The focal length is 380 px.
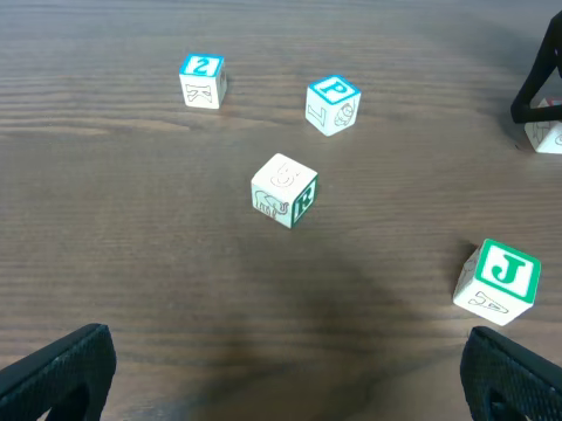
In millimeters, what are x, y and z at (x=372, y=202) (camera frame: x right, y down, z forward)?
(63, -5, 259)

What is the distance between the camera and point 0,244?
23.4 cm

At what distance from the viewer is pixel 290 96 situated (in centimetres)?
32.5

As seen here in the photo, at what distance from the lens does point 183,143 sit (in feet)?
0.949

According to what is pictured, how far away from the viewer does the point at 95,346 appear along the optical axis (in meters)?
0.088

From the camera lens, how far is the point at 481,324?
0.209 meters

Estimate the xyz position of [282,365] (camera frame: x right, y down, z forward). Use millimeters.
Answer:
(1, 80, 195)

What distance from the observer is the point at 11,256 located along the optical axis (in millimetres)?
229

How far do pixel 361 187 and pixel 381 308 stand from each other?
0.088 meters

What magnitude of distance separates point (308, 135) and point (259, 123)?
0.134 feet

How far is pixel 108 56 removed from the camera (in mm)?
355

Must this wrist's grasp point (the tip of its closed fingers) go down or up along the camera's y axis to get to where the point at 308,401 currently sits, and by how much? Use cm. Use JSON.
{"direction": "down", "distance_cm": 6.0}

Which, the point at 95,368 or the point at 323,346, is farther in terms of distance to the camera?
the point at 323,346

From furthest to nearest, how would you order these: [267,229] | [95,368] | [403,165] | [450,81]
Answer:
[450,81] → [403,165] → [267,229] → [95,368]

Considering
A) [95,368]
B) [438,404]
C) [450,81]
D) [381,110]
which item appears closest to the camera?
[95,368]

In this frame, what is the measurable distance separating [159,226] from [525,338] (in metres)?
0.223

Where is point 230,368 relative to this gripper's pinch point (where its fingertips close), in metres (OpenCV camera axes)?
(-0.026, 0.047, 0.098)

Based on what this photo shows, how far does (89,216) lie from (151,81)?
14.7 cm

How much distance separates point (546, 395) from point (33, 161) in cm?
31.6

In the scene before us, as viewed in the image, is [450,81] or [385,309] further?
[450,81]

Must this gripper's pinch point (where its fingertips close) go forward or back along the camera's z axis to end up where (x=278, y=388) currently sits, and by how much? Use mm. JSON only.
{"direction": "forward", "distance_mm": 93}

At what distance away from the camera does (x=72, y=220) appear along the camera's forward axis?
0.246m

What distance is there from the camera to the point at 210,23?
0.394 meters

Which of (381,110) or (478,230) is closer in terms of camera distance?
(478,230)

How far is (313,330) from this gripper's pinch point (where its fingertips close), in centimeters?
11.6

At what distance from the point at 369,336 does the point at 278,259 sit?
2.69 inches

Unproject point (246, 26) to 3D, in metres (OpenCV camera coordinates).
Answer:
(-0.036, -0.191, 0.392)
